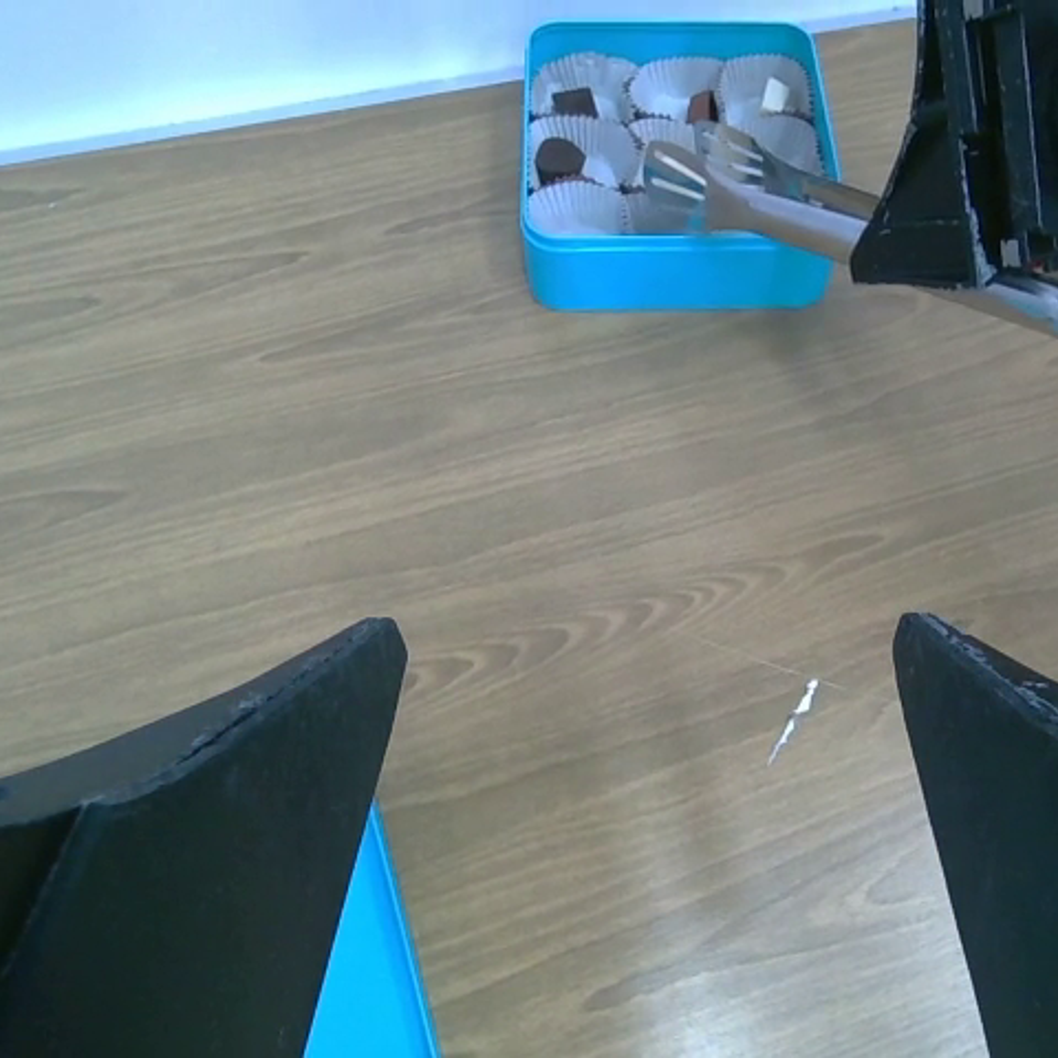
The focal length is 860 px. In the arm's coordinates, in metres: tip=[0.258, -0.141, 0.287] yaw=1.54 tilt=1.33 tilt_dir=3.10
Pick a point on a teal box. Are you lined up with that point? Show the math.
Teal box: at (631, 274)
Going straight down, the gripper lands at: (631, 836)
Offset right in the image ≈ -0.002 m
Offset up in the image ≈ 0.300 m
Image right, in the arm's axes = (cos(yaw), sin(yaw)) = (cos(1.54), sin(1.54)) = (0.031, 1.000)
Image up, in the arm's axes = (-sin(yaw), cos(yaw)) = (-1.000, 0.031)
Move = offset right * image right + offset up * image up = -0.002 * (0.031, 1.000) + 0.300 * (-1.000, 0.031) = (-0.300, 0.007) m
Goal = tip + move = (0.258, -0.141) + (-0.300, 0.007) = (-0.042, -0.134) m
Distance to move = sqrt((-0.300)^2 + 0.007^2) = 0.300 m
Lined up (within 0.02 m)? 0.300 >= 0.02, so no
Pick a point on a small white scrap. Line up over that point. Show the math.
Small white scrap: at (812, 684)
Going straight down, the gripper lands at: (631, 836)
Offset right in the image ≈ 0.091 m
Offset up in the image ≈ 0.073 m
Image right, in the arm's axes = (cos(yaw), sin(yaw)) = (cos(1.54), sin(1.54)) = (0.031, 1.000)
Image up, in the arm's axes = (-sin(yaw), cos(yaw)) = (-1.000, 0.031)
Move = offset right * image right + offset up * image up = 0.091 * (0.031, 1.000) + 0.073 * (-1.000, 0.031) = (-0.070, 0.093) m
Goal = tip + move = (0.258, -0.141) + (-0.070, 0.093) = (0.188, -0.048) m
Distance to move = sqrt((-0.070)^2 + 0.093^2) = 0.116 m
Already lined up (within 0.02 m)? 0.116 >= 0.02, so no
